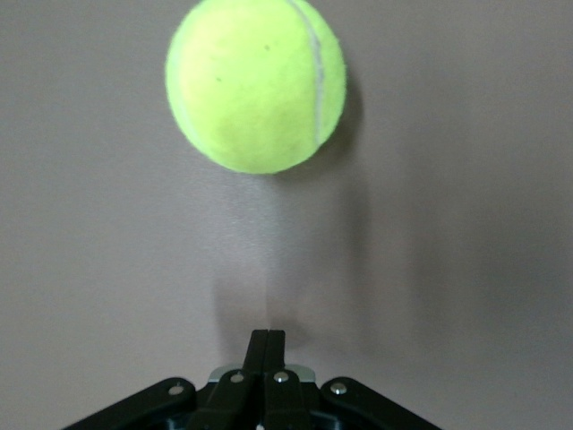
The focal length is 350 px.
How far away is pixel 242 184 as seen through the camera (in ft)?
0.518

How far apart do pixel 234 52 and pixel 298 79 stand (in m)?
0.021

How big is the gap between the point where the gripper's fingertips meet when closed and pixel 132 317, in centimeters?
6.7

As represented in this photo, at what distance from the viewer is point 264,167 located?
12.6 cm

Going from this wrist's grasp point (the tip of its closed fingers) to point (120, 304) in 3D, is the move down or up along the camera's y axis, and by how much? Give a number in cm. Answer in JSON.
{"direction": "up", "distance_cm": 2.1}

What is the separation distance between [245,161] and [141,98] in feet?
0.228

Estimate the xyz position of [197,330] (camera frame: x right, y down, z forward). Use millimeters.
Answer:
(-43, 53, 163)

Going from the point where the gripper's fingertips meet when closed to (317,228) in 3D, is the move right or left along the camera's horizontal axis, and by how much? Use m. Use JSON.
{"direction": "right", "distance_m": 0.023}

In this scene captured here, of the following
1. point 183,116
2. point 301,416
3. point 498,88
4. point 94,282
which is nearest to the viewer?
point 301,416

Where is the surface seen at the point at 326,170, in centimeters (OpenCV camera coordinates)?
(1.6, -2.1, 15.3)

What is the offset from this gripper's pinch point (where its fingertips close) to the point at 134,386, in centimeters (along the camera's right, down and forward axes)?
(-6.7, 2.2, 0.8)

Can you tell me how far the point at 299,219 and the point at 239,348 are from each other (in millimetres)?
68

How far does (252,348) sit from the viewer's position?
0.142 m

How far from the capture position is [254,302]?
0.523 feet

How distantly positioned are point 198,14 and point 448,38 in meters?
0.101

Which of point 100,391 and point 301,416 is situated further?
point 100,391

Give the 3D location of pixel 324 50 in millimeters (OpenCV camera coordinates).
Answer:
(11, -52, 107)

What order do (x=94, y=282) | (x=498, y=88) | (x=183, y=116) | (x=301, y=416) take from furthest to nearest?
1. (x=94, y=282)
2. (x=498, y=88)
3. (x=183, y=116)
4. (x=301, y=416)

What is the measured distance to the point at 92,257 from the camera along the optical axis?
164 mm

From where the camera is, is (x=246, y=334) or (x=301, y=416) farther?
(x=246, y=334)

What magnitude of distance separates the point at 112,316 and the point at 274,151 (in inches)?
4.58

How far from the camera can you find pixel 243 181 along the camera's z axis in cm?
15.8

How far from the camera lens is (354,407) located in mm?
100

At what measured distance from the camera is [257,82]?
105mm

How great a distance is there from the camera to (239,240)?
0.518ft

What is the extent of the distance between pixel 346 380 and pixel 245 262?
2.68 inches

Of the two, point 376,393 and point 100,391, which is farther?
point 100,391
